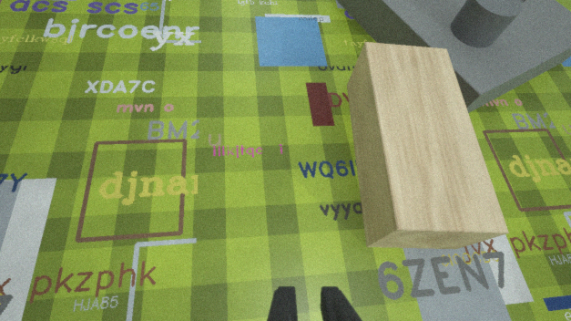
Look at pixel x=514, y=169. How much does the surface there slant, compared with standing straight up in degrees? Approx. 90°.
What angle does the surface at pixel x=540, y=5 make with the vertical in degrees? Approx. 90°.
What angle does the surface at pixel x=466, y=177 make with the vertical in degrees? Approx. 90°.
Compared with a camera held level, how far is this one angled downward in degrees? Approx. 60°.
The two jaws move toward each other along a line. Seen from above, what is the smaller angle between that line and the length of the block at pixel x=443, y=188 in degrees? Approx. 90°.
